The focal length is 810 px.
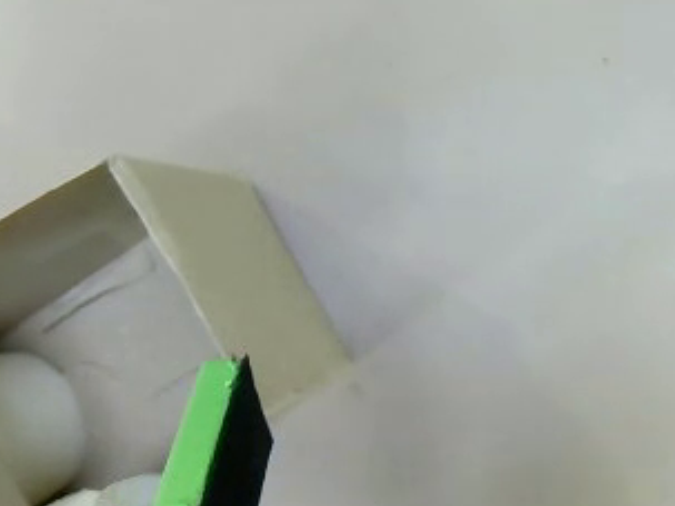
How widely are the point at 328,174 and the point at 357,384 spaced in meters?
0.08

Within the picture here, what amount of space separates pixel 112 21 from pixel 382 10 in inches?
4.78

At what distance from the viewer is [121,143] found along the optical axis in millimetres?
330

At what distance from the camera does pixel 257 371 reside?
0.23m

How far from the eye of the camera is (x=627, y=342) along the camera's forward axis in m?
0.27

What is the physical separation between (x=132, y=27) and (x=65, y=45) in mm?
36

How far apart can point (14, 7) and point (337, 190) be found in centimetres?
18.6

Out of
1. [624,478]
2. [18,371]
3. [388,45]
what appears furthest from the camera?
[18,371]

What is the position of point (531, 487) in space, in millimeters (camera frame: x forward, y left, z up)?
(278, -67, -86)

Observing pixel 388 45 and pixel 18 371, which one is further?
pixel 18 371

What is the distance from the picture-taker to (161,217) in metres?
0.23

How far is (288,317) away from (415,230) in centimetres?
5.8

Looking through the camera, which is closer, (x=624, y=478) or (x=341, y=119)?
(x=624, y=478)

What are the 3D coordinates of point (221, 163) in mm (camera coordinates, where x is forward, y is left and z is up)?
(316, 46, 34)

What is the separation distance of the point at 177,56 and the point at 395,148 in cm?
10.2

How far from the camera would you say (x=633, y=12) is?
270 millimetres

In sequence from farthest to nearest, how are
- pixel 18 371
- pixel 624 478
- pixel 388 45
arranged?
pixel 18 371 → pixel 388 45 → pixel 624 478

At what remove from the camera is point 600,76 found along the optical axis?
0.898 feet

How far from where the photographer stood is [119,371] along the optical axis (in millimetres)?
327

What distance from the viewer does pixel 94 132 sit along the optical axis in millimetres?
334

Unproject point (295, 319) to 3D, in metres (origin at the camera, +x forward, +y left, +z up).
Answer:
(0.274, 0.015, -0.023)

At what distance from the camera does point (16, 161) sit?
34.7 cm

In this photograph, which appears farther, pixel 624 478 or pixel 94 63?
pixel 94 63
